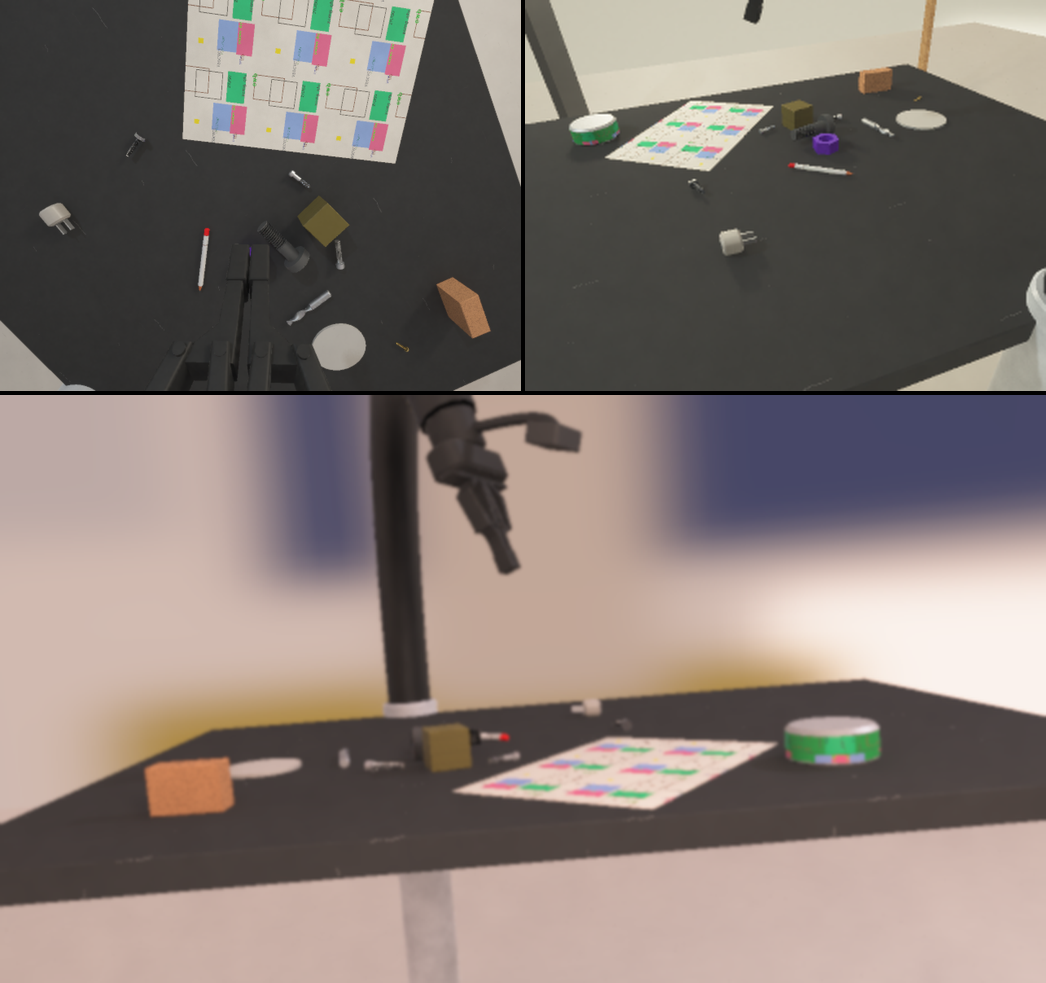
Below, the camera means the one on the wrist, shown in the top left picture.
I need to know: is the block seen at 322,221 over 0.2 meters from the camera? Yes
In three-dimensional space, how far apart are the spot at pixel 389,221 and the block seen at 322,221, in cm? 12.3 centimeters
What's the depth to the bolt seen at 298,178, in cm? 33.0 centimeters
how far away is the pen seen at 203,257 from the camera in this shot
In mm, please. 354 millimeters
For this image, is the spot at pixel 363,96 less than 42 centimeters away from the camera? Yes
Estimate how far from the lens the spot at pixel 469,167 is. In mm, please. 341 millimeters
